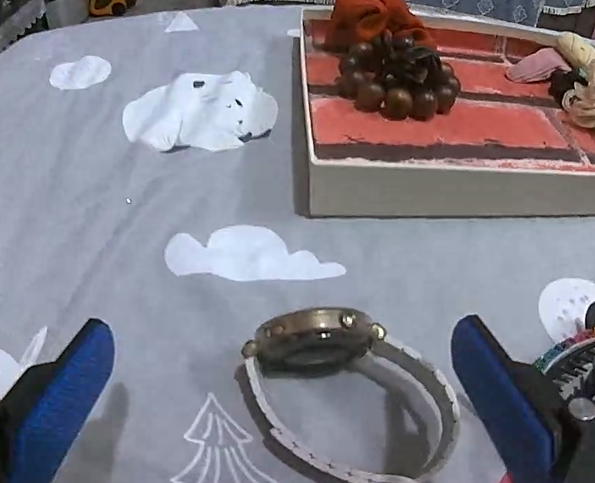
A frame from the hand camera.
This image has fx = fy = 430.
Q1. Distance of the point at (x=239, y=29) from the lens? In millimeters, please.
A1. 388

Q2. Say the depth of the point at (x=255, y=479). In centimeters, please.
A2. 13.5

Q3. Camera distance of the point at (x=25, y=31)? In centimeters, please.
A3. 172.5

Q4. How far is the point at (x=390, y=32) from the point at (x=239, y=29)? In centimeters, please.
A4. 15.6

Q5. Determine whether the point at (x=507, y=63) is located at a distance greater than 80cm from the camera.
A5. No

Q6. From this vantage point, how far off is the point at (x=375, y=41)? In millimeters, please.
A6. 313

